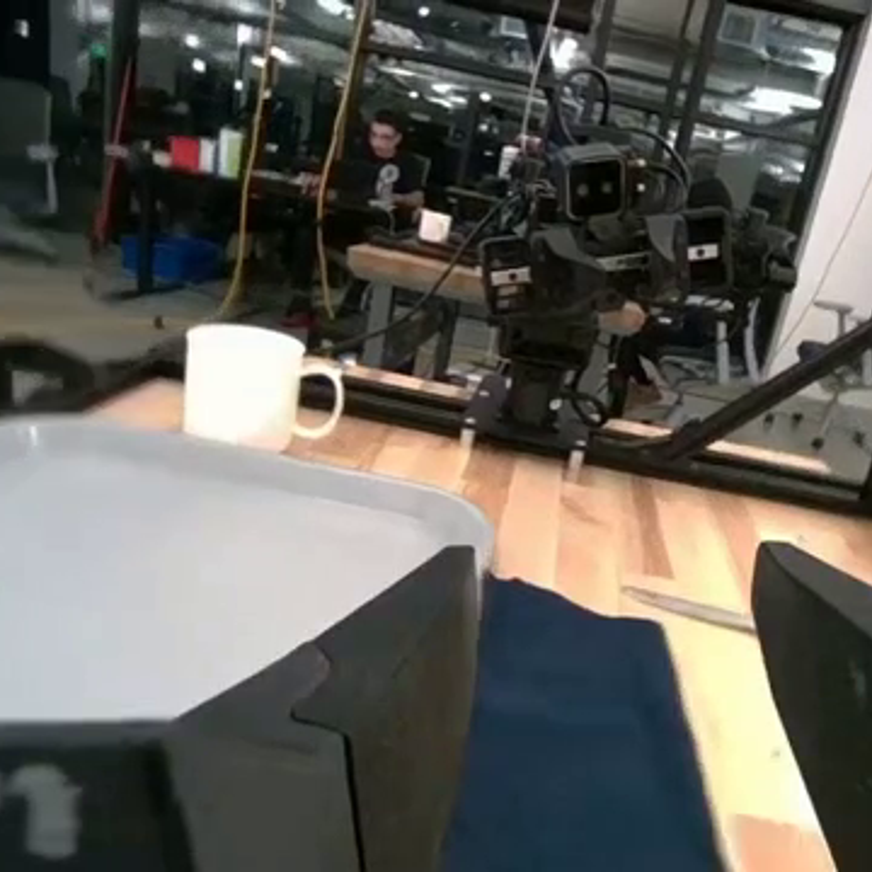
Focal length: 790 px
How far must the jaws travel forward to reach the level of the tray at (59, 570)?
A. 273 mm
B. 408 mm
Answer: A.
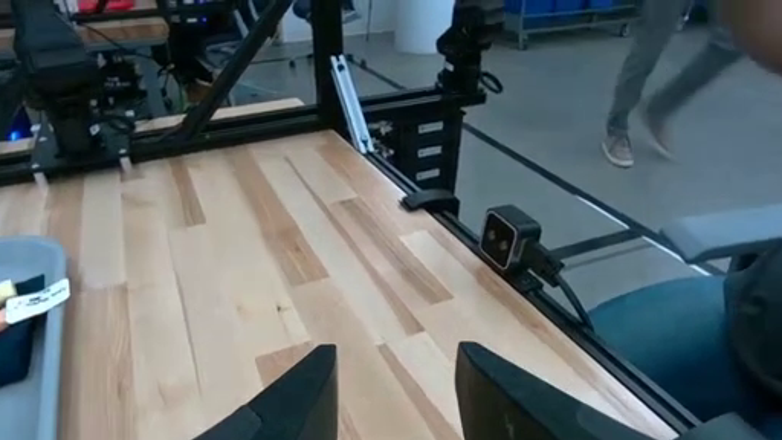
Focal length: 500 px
How far must the jaws travel forward to reach the level of the small tag?
A. 470 mm
B. 268 mm
Answer: B.
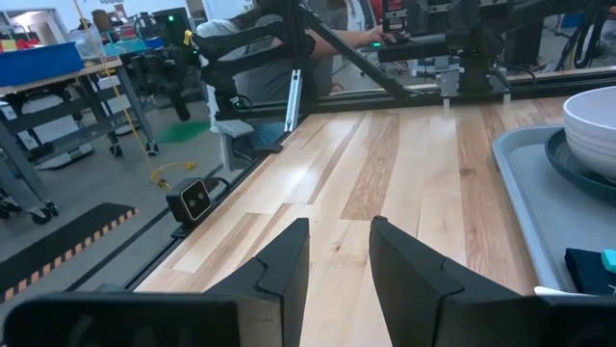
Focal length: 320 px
How far must the jaws travel forward to reach the level of the dark teal plate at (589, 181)?
A. 175 mm
B. 245 mm
Answer: A.
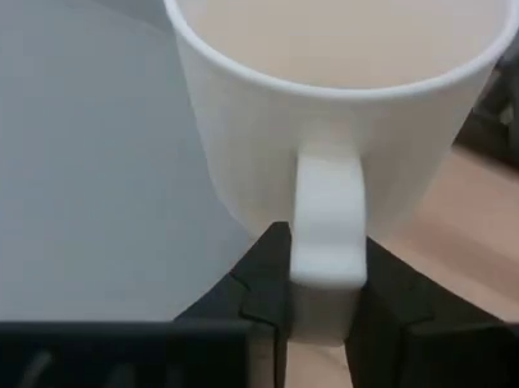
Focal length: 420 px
How far must the jaws travel forward to reach the level of the mug?
A. 63 mm
B. 122 mm
Answer: A.
